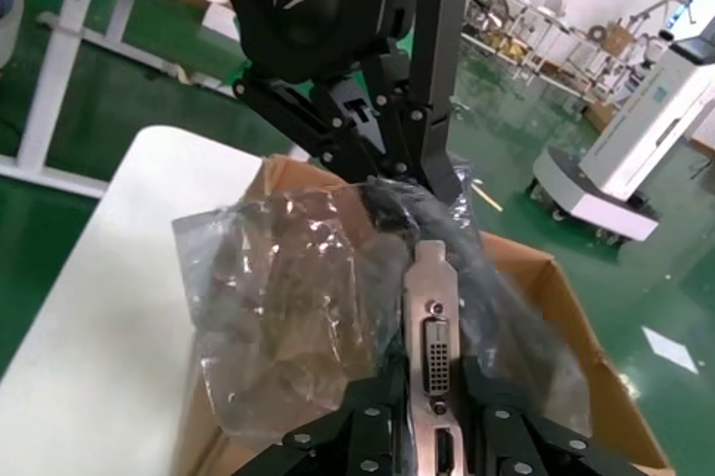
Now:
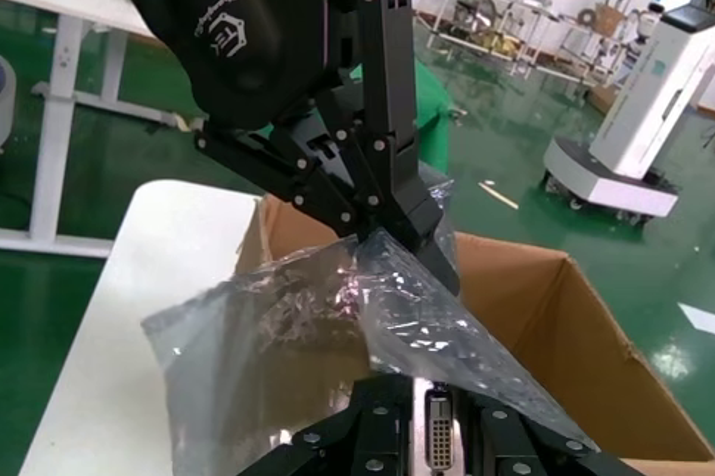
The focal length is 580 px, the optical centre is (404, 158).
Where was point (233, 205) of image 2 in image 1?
[234, 162]
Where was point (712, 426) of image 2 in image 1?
hidden
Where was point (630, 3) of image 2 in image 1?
[641, 27]
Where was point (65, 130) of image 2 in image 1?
[68, 63]
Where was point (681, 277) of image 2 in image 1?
[648, 302]
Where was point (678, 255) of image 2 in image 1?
[649, 280]
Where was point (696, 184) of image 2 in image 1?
[677, 214]
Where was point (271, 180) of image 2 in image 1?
[303, 134]
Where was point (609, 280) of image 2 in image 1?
[579, 294]
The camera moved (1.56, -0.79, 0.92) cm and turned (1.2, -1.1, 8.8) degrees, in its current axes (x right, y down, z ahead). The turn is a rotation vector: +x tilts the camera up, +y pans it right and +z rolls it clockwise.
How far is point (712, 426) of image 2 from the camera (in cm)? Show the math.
Match in image 1: hidden, so can't triangulate
Estimated depth ≈ 191.2 cm
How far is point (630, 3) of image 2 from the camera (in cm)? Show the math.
Match in image 1: (641, 27)
Lens distortion: small
With the camera's turn undone = (641, 27) rotated by (-1.2, 1.1, -8.8) degrees = (631, 3)
Parallax in x = 631 − 630 = 1 px, too small to triangulate
Estimated depth ≈ 684.3 cm
